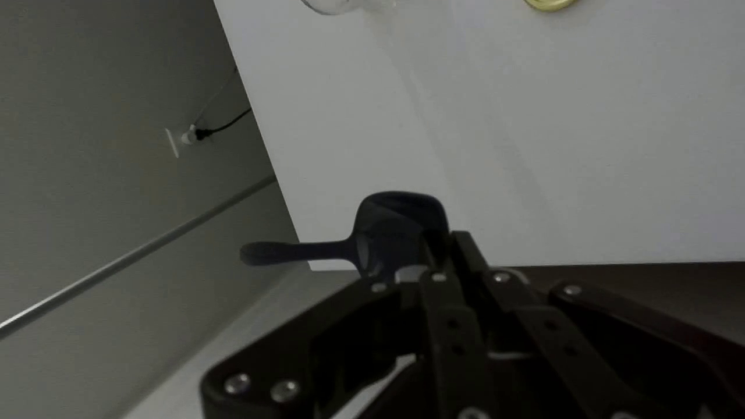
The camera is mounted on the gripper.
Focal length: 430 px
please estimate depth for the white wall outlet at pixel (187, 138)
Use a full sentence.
Seen from the camera, the white wall outlet at pixel (187, 138) lies at a depth of 1019 millimeters.

